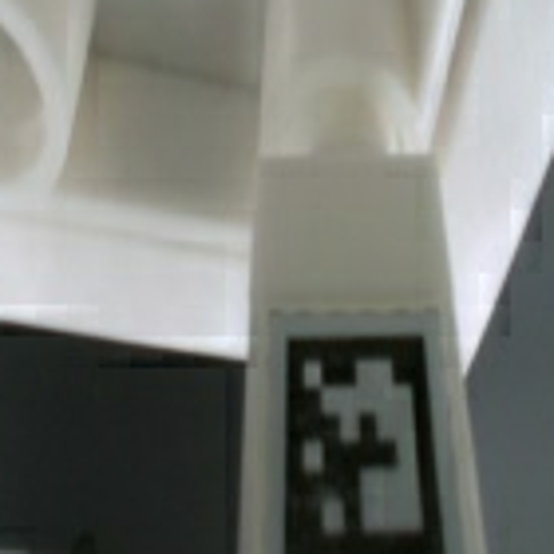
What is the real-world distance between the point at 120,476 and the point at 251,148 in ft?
0.381

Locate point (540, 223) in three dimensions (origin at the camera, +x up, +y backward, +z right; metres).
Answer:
(0.008, -0.169, 0.073)

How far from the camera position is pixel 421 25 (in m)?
0.118

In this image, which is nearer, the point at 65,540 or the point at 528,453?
the point at 528,453

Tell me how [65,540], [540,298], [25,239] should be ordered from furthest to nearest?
[65,540] > [540,298] > [25,239]

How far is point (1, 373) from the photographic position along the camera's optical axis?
20.6 cm

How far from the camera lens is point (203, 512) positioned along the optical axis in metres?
0.242

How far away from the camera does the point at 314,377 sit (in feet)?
0.251

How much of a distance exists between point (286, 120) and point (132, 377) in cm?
10.5

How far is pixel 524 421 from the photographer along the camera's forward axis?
212mm

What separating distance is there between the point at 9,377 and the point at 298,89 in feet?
0.432

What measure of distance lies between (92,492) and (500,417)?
14.8 cm

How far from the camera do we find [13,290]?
0.474ft

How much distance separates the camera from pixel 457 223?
0.417 feet

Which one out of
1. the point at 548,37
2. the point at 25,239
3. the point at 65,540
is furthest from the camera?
the point at 65,540

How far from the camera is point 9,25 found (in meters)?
0.114

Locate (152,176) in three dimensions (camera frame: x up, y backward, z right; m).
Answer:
(0.012, -0.138, -0.027)

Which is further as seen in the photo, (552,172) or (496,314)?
(496,314)

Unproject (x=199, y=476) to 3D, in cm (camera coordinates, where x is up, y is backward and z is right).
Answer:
(-4.1, -23.1, -2.8)

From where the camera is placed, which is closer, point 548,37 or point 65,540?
point 548,37

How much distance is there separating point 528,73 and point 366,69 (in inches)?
1.15

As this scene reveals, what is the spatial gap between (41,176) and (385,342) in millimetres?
82

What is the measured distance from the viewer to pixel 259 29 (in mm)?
144
